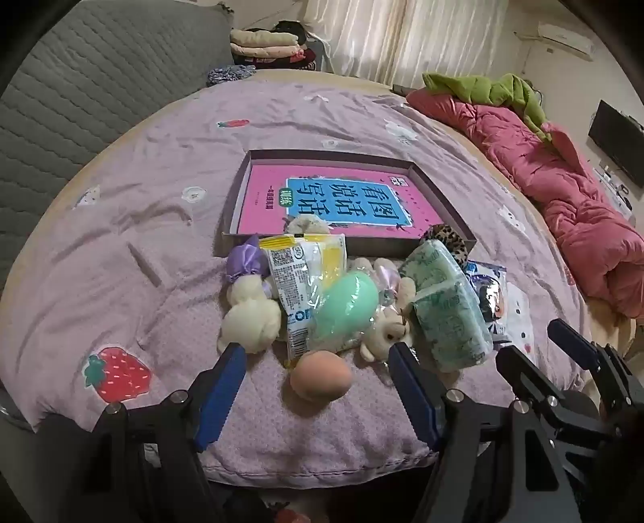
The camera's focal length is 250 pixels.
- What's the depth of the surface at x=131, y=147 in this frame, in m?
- around 0.372 m
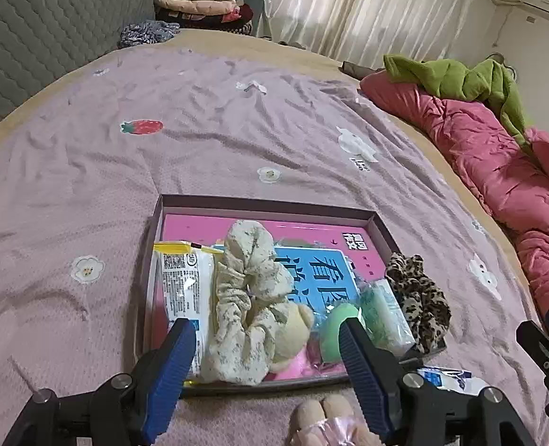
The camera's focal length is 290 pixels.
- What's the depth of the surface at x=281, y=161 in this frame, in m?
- around 0.478 m
